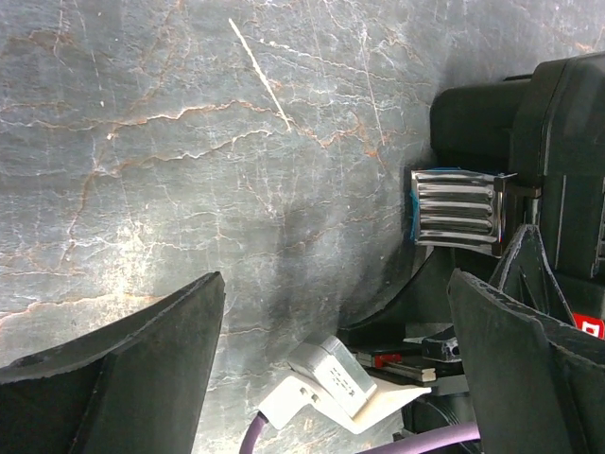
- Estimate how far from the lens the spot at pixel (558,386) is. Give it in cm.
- 7.0 cm.
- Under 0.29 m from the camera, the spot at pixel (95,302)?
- Yes.
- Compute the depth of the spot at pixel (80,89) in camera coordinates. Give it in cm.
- 18.6 cm.
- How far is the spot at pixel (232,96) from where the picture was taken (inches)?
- 9.0 in.
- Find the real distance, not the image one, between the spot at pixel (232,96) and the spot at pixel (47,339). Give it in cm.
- 14.9 cm.
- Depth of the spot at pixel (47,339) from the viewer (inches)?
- 7.8 in.
